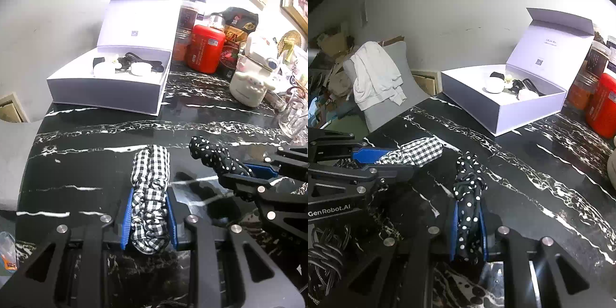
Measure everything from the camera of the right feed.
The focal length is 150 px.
From where this photo was taken, how far away is the grey chair at column 414, row 91? Use a full sentence.
=> Seen from the camera, the grey chair at column 414, row 91 lies at a depth of 88.4 cm.
From where this photo was taken, how far away is the checked scrunchie at column 418, row 152? Use a full sentence.
=> Seen from the camera, the checked scrunchie at column 418, row 152 lies at a depth of 15.2 cm.
From where this photo was taken, how far away is the surface at column 406, row 220? Use a full sentence.
=> Seen from the camera, the surface at column 406, row 220 lies at a depth of 14.7 cm.
